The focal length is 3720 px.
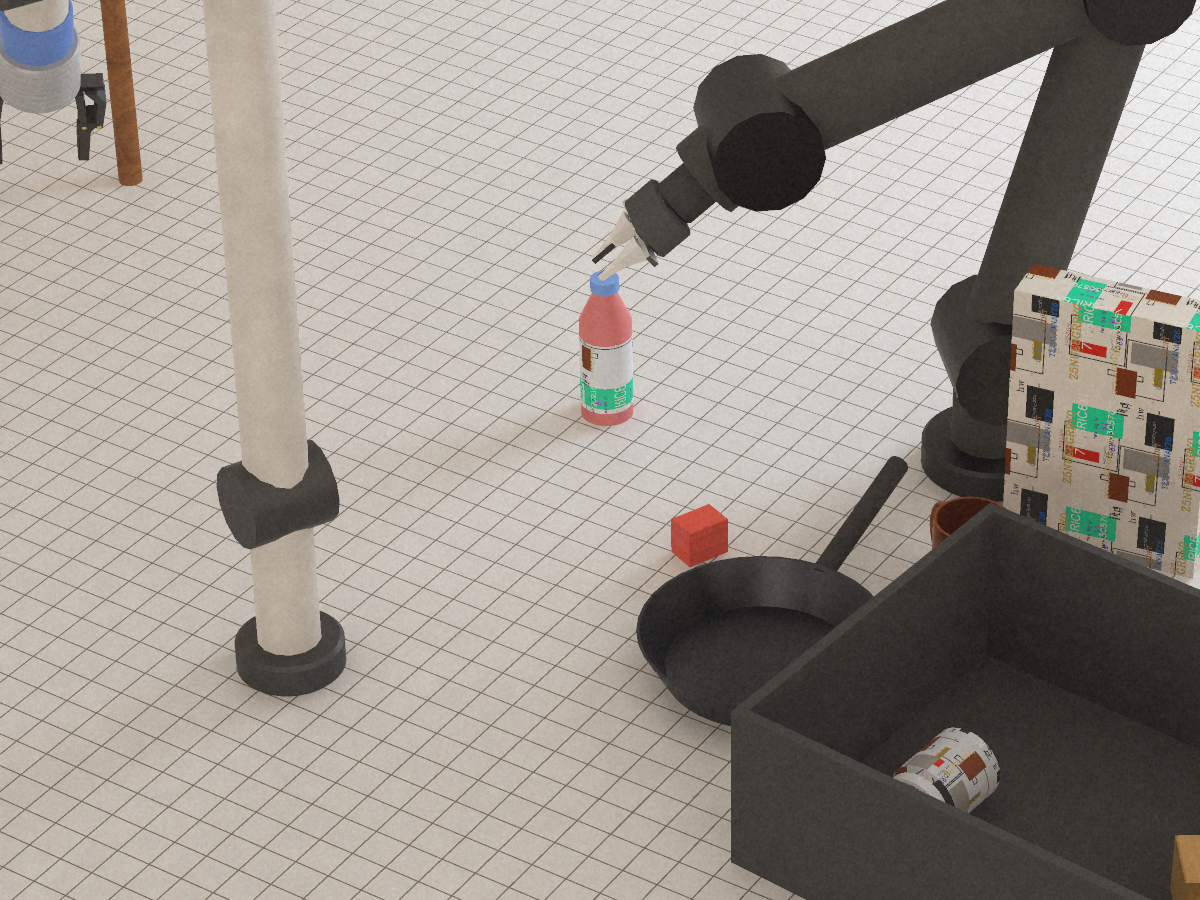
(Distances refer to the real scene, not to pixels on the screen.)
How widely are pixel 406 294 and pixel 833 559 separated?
73.0 centimetres

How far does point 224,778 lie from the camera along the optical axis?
342.8 centimetres

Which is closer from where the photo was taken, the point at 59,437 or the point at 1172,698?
the point at 1172,698

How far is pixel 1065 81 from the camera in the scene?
3.562 meters

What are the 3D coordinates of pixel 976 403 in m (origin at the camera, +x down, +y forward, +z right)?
(-0.046, 3.715, 0.376)

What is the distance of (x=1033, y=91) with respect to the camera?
176.92 inches

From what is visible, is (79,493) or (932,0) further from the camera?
(932,0)

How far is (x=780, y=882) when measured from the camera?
10.778 feet

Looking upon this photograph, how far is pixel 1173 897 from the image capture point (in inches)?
128.09

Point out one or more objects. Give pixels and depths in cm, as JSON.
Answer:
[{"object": "block", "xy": [699, 535], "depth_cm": 367.6}]

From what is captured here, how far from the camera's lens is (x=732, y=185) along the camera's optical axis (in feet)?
11.643

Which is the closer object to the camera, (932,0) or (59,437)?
(59,437)

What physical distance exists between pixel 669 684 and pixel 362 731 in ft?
0.954

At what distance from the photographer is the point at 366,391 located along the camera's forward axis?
3.968 metres

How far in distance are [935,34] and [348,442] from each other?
78.7 cm

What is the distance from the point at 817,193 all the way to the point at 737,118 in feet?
2.591

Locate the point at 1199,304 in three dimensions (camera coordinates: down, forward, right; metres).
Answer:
(-0.139, 3.545, 0.571)

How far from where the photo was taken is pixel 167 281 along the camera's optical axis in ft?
13.656
